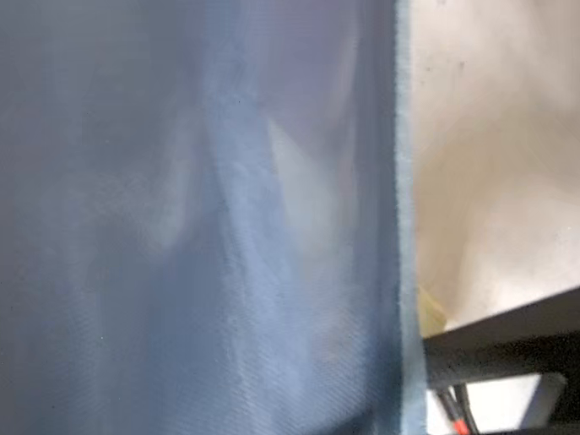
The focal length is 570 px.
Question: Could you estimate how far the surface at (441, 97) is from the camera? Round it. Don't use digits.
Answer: nineteen centimetres

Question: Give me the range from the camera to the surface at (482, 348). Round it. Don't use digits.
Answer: seventeen centimetres

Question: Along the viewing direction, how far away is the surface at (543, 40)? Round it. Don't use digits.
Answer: twenty-three centimetres

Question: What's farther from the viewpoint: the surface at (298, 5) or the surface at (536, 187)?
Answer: the surface at (536, 187)

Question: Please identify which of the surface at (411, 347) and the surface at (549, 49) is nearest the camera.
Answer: the surface at (411, 347)

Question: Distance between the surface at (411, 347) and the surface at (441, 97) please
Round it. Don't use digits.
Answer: seven centimetres

